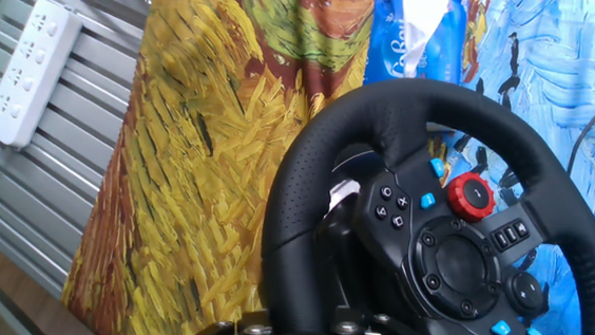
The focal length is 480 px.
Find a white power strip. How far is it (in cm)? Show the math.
Location: (51, 32)
Edges: (9, 63), (56, 84)
Size in the image = √((56 - 9)² + (84 - 63)²) = 51 px
Physical size ≈ 7.1 cm
Distance from the camera = focal length × physical size / size in the image = 480 × 7.1 / 51 = 66.8 cm
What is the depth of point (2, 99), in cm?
64.6
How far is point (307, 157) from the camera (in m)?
0.26
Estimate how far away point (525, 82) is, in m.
0.45
